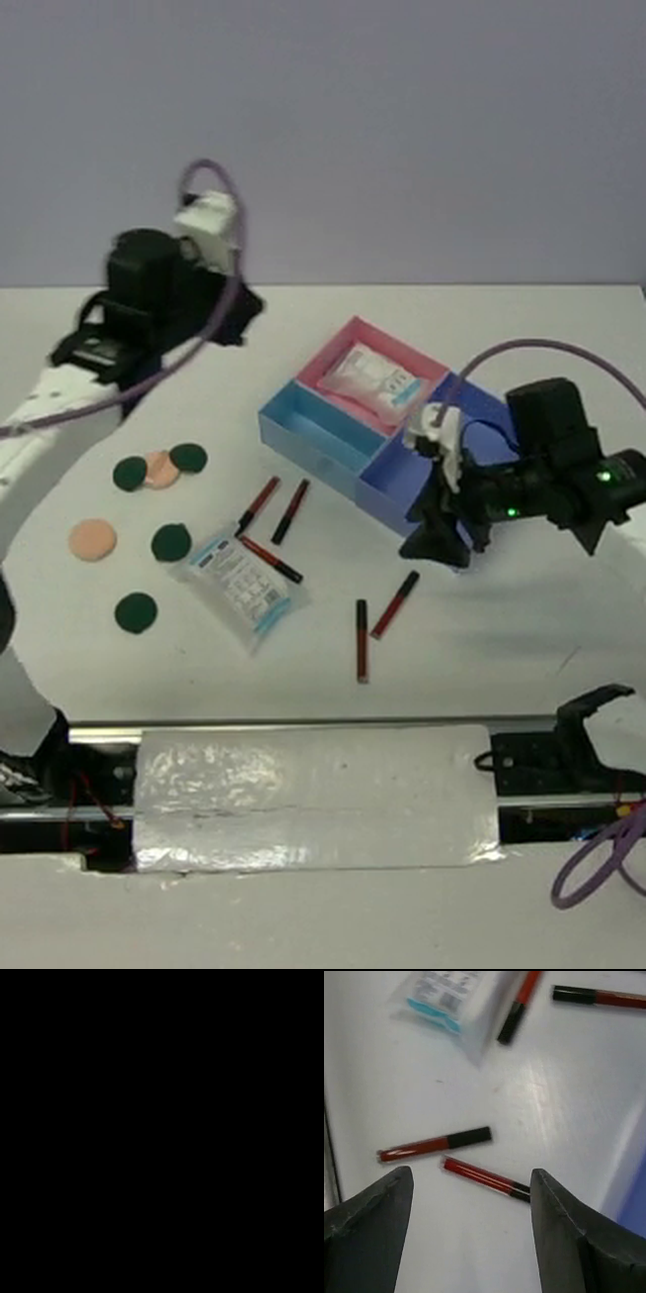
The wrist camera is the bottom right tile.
### gripper pushed 5.6cm where it points... still short of the sticks at (434, 1146)? Answer yes or no.
Yes

### right of the claw: the sticks at (434, 1146)? Answer yes or no.
No

